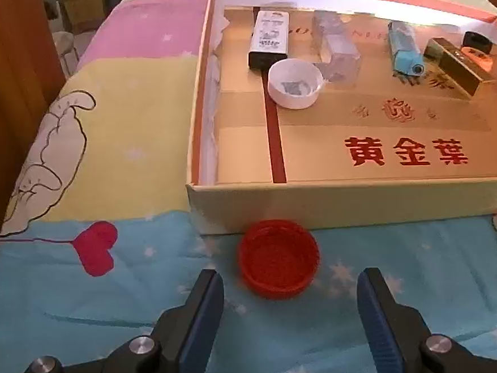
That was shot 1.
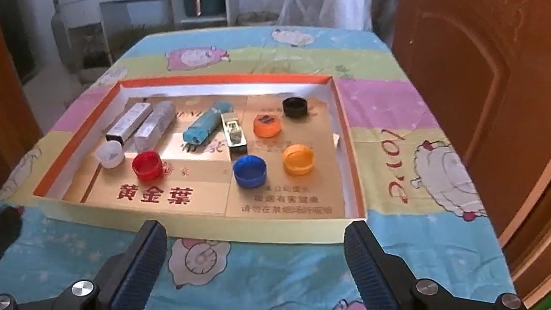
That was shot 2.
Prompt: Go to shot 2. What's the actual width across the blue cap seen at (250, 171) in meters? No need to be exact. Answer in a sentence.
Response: The estimated width of the blue cap seen at (250, 171) is 0.03 metres.

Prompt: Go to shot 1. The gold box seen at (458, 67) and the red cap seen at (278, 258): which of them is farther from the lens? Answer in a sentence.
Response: Of the gold box seen at (458, 67) and the red cap seen at (278, 258), the camera is farther from the gold box.

